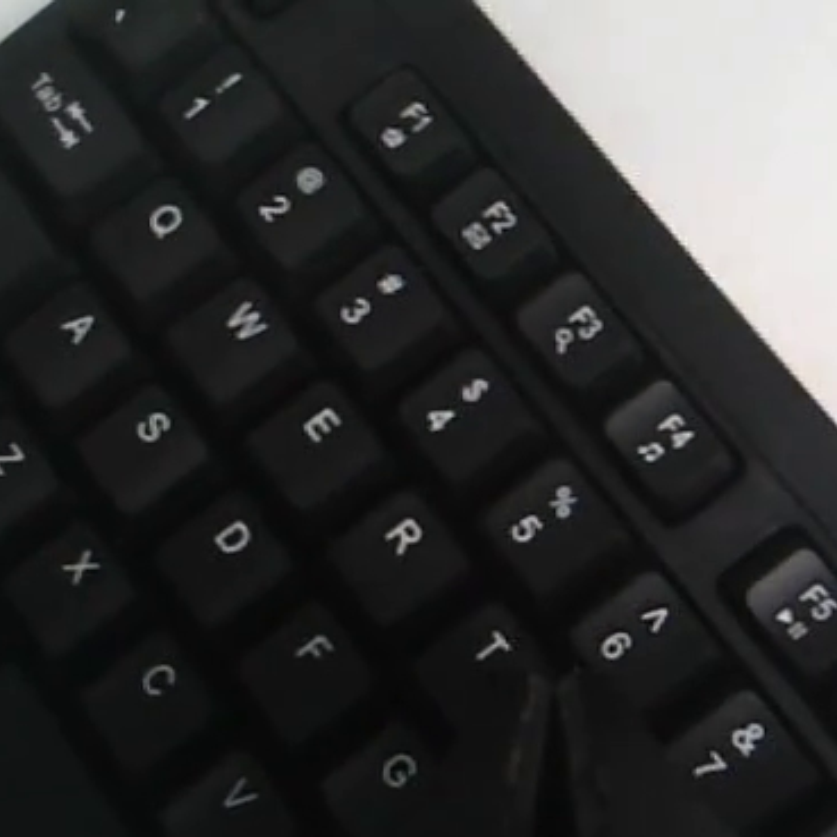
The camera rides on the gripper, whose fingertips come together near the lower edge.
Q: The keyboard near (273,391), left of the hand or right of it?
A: Left.
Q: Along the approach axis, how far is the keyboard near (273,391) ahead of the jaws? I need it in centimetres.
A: 4.9 cm.
